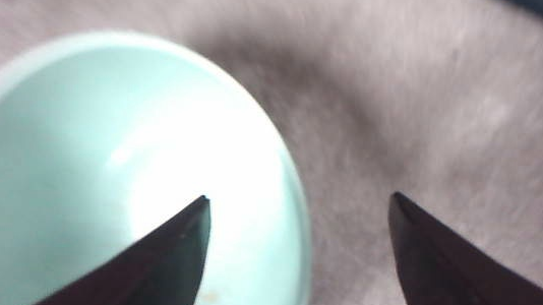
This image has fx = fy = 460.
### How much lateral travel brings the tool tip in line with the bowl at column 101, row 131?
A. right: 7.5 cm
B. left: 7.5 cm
B.

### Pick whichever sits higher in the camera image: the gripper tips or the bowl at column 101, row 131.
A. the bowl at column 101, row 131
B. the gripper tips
A.

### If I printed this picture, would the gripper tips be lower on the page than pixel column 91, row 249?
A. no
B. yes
A.

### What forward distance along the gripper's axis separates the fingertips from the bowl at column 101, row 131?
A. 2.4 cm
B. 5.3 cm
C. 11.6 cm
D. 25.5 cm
B.

